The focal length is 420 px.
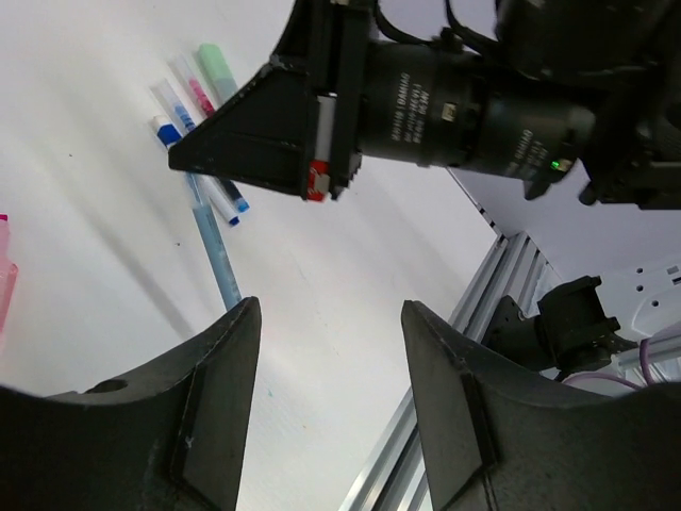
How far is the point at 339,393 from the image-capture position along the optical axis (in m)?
0.354

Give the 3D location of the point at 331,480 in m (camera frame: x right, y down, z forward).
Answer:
(-0.008, 0.168, 0.313)

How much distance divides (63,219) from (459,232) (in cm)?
48.9

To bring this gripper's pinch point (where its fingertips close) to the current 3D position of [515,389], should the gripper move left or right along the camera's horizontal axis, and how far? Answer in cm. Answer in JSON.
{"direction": "right", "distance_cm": 3.3}

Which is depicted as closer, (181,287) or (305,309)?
(181,287)

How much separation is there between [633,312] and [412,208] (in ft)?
0.905

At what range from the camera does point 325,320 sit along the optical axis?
14.94 inches

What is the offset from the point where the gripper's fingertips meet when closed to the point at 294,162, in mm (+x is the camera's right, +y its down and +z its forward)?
(-23, -70, 68)

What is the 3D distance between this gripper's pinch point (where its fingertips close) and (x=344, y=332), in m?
0.242

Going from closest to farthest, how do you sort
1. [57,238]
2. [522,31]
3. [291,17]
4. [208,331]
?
[208,331] → [522,31] → [291,17] → [57,238]

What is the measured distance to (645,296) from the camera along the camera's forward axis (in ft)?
1.262

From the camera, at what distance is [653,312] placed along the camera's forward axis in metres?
0.381

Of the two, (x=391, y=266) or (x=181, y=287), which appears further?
(x=391, y=266)

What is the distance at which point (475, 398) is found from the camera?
0.078m

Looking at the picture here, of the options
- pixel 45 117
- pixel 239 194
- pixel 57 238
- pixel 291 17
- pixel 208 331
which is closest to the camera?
pixel 208 331

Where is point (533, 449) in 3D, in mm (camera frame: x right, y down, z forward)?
(26, 26, 56)

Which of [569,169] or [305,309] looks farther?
[305,309]

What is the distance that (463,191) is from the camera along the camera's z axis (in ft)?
2.399

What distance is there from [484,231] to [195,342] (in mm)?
624

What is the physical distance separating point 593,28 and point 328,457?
309 mm

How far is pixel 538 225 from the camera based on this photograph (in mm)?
743

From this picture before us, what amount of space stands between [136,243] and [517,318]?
1.598 ft

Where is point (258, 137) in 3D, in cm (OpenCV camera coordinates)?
(-4.4, -6.3, 21.5)

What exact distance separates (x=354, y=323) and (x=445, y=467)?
30.3cm

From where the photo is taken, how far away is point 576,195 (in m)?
0.689

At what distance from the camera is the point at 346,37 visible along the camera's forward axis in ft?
0.568

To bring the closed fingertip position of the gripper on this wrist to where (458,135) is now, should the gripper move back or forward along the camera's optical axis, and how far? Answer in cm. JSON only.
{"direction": "forward", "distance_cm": 4.2}
